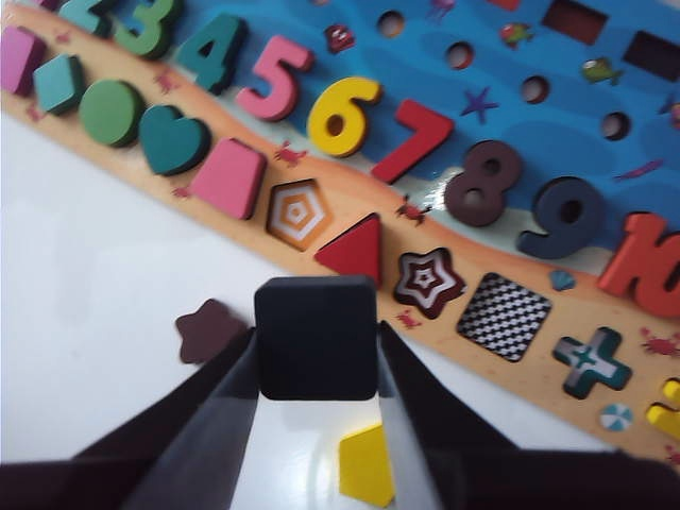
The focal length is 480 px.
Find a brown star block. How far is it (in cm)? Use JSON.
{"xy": [206, 329], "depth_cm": 24.2}
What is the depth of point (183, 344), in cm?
24.1
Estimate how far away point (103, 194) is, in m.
0.263
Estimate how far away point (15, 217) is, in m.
0.266
